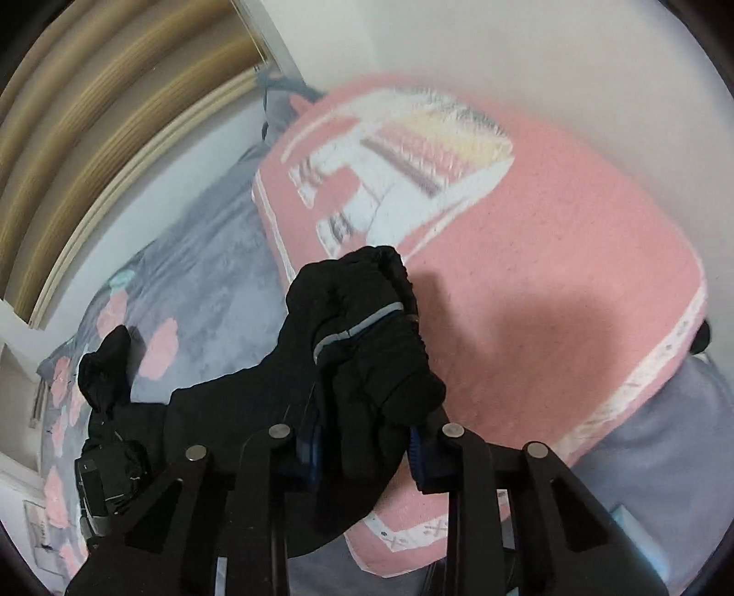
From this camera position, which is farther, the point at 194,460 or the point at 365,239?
the point at 365,239

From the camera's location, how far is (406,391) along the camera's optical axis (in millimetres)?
83

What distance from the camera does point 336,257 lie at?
0.665 feet

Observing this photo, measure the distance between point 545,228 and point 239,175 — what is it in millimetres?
685

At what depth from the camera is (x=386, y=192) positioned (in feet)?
0.64

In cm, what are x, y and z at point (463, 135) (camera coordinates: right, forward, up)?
(7.8, 18.7, 13.6)

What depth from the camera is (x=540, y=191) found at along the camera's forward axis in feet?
0.44

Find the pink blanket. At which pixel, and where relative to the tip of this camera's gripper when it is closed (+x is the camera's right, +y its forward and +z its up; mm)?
[551,275], offset (93, -9, 51)

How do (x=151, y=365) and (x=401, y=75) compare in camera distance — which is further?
(x=151, y=365)

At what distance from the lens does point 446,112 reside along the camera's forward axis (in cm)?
21.3

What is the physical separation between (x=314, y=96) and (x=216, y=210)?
1.137ft

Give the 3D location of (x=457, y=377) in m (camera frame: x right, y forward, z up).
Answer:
(0.046, 0.133, -0.037)

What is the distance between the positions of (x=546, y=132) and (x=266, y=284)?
0.39 metres

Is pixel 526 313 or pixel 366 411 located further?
pixel 526 313

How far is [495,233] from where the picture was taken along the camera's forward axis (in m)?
0.14

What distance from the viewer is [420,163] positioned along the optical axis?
19.1 centimetres

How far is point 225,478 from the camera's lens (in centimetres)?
6.1

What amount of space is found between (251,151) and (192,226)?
24.7 cm
